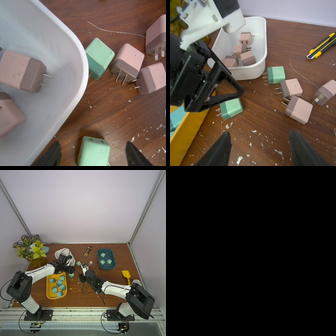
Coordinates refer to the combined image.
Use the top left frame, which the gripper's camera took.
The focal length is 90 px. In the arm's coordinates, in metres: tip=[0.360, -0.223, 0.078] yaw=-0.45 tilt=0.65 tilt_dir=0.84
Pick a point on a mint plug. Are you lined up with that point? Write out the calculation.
Mint plug: pixel (93, 152)
Where the gripper would land if it went straight down: (84, 129)
Error right in the picture: about 0.010 m
Error up in the picture: about -0.023 m
Picture right, in the arm's axes = (cos(yaw), sin(yaw)) = (cos(-0.45), sin(-0.45)) = (0.900, -0.435)
Picture up, in the arm's axes = (-sin(yaw), cos(yaw)) = (0.435, 0.900)
Move = error right * picture right + error up * picture up = 0.010 * (0.900, -0.435) + (-0.023) * (0.435, 0.900) = (-0.001, -0.025) m
New position = tip + move = (0.360, -0.223) + (-0.001, -0.025) = (0.359, -0.248) m
Distance to move = sqrt((-0.001)^2 + (-0.025)^2) = 0.025 m
Lined up (within 0.02 m)? 0.025 >= 0.02, so no
